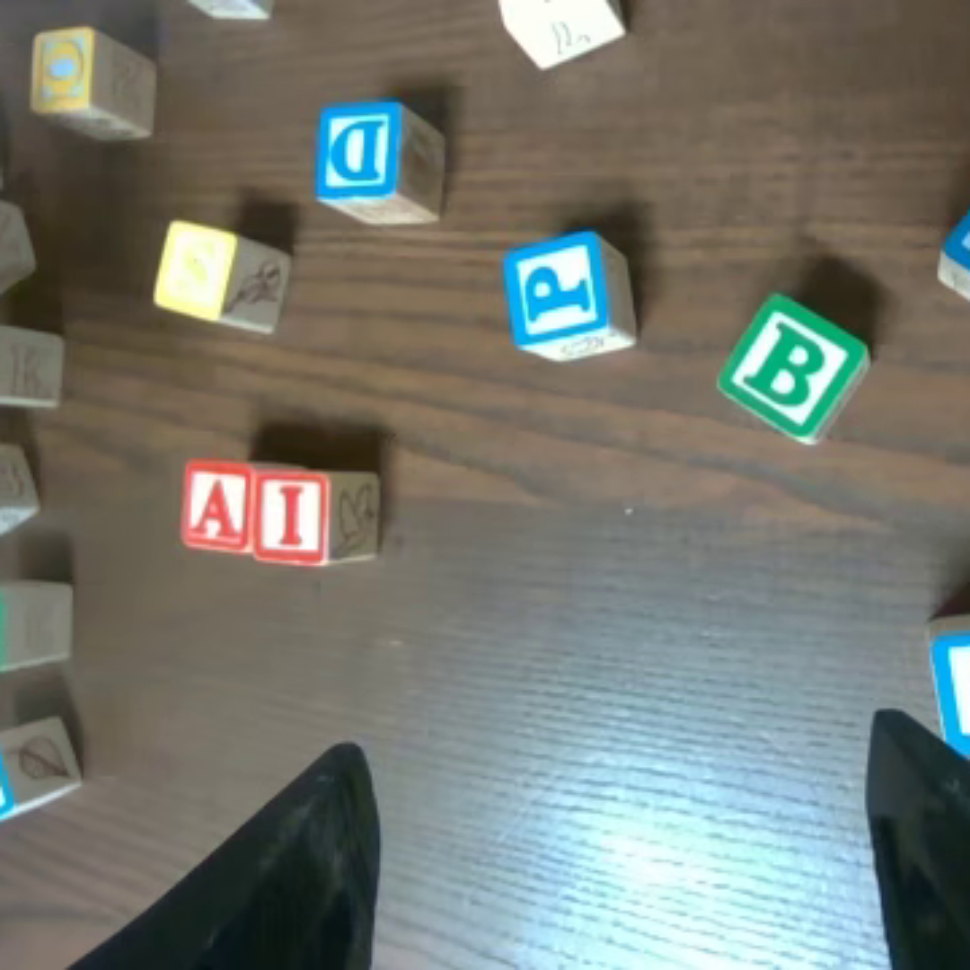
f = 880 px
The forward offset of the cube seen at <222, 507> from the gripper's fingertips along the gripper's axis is 0.191 metres.
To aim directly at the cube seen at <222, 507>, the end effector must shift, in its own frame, down.
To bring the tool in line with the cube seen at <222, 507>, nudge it left.
